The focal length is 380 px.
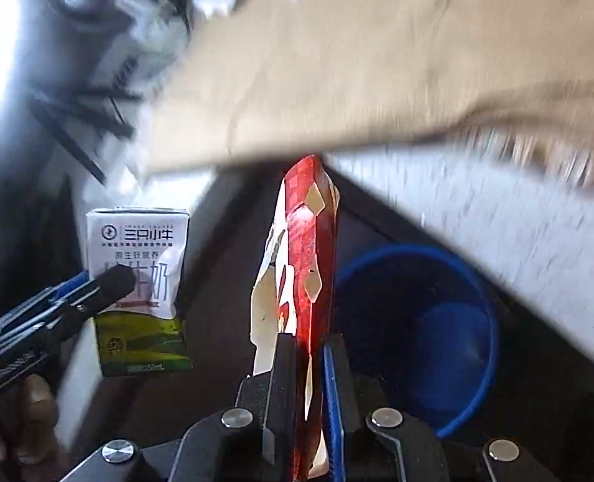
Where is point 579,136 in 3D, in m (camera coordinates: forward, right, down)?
(0.119, 0.113, -0.042)

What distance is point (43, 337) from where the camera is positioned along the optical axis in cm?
15.8

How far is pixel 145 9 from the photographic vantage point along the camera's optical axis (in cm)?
44.8

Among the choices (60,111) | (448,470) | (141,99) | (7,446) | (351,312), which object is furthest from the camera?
(351,312)

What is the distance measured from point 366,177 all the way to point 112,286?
0.158m

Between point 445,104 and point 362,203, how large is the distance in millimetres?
81

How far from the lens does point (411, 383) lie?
1.871 feet

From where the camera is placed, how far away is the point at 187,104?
1.154ft

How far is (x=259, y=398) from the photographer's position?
0.293 ft

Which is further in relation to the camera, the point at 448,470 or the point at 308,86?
the point at 308,86

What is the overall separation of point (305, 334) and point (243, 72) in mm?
263

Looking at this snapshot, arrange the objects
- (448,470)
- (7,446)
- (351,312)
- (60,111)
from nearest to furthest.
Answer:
(448,470) → (7,446) → (60,111) → (351,312)

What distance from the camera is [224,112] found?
0.992 feet

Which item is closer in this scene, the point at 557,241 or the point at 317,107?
the point at 557,241

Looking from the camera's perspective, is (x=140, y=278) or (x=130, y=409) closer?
(x=140, y=278)

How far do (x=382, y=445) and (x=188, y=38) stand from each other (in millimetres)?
502

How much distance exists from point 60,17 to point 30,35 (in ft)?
0.227

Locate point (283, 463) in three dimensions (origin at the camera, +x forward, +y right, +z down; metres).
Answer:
(0.070, -0.003, 0.046)

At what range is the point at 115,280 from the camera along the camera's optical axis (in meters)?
0.202

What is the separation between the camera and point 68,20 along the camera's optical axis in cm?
53.9

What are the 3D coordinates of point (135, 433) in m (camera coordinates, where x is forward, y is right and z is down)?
(0.415, -0.207, 0.246)

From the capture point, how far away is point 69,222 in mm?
551

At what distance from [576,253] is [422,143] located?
9.5cm
